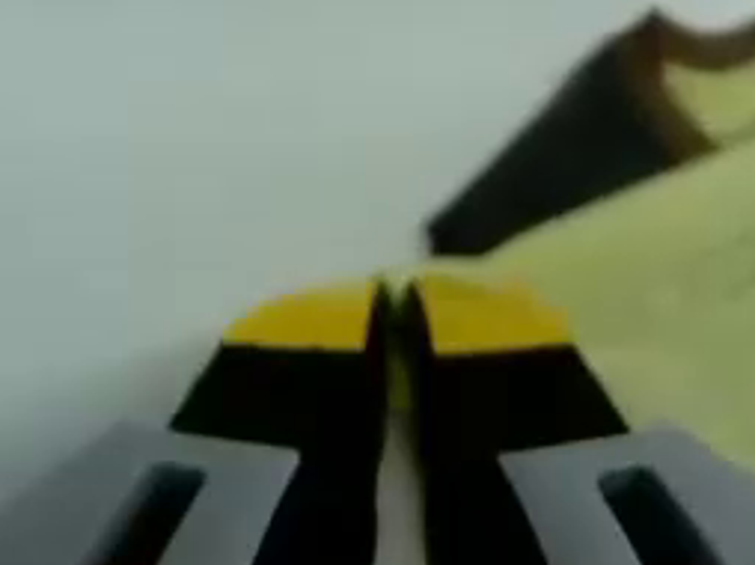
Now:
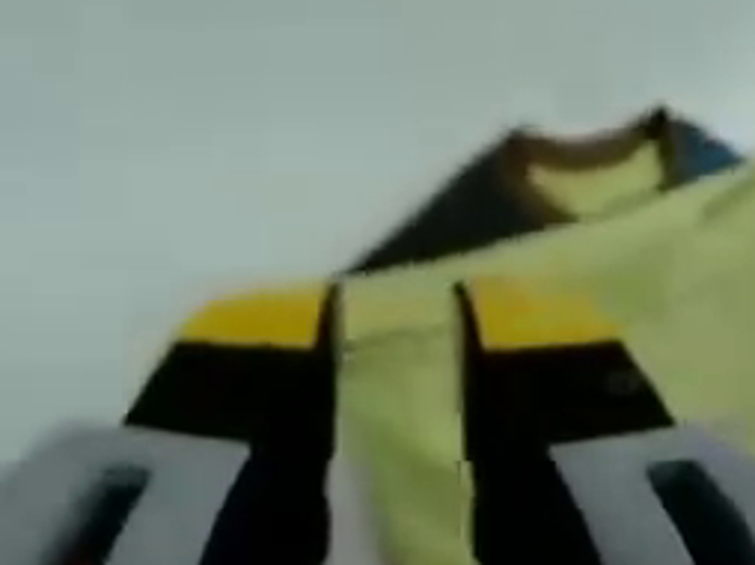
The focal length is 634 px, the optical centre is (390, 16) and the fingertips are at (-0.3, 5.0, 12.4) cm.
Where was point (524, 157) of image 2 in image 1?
[658, 50]
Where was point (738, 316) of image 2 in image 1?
out of view
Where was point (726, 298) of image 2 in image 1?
out of view
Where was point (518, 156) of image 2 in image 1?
[652, 48]
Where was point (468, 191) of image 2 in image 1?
[590, 96]
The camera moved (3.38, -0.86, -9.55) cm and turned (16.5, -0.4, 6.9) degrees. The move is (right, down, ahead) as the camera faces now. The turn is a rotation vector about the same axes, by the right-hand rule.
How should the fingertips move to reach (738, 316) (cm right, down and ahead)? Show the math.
Same point in image 1: out of view, so can't triangulate
Depth by eye ≈ 27.4 cm
Right of the camera ≈ 18.7 cm
Down from the camera ≈ 16.1 cm
From the fingertips = (right, down, depth) − fingertips = (18.7, 16.1, 27.4) − (-0.3, 5.0, 12.4) = (19.0, 11.1, 15.0) cm
Between the fingers? no
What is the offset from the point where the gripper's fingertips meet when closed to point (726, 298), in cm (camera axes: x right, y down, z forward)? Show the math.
Same point in image 1: out of view, so can't triangulate
Depth by eye ≈ 27.9 cm
Right of the camera ≈ 18.0 cm
Down from the camera ≈ 15.1 cm
From the fingertips = (right, down, depth) − fingertips = (18.0, 15.1, 27.9) − (-0.3, 5.0, 12.4) = (18.3, 10.1, 15.5) cm
Between the fingers? no
